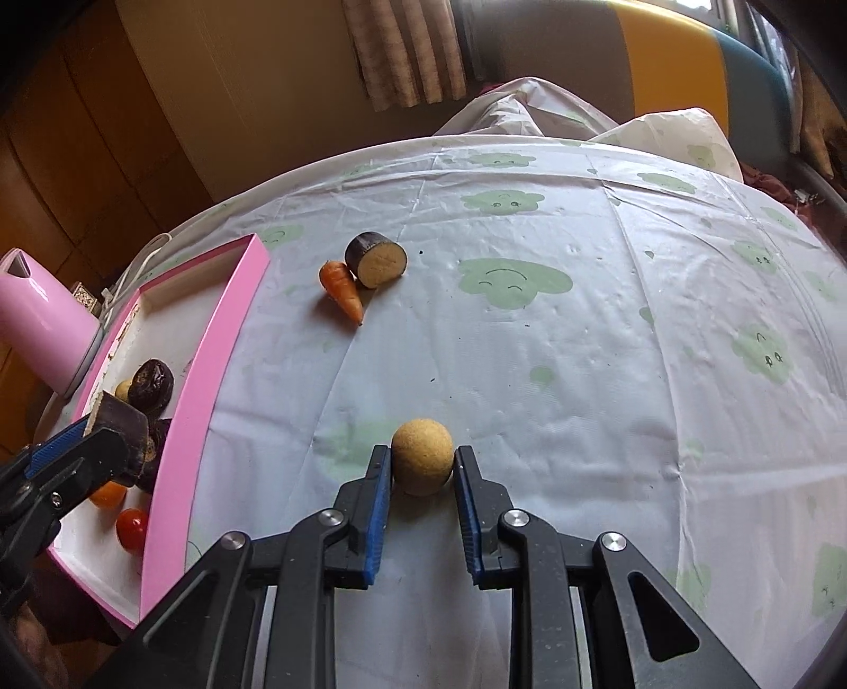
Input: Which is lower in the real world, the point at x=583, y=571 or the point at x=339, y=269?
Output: point at x=339, y=269
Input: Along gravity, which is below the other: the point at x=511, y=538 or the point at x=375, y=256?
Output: point at x=375, y=256
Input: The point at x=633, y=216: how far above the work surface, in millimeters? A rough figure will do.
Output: 0
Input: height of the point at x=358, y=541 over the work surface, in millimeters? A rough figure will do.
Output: 49
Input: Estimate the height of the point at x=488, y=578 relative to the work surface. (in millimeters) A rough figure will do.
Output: 46
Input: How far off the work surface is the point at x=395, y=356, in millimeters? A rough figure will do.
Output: 0
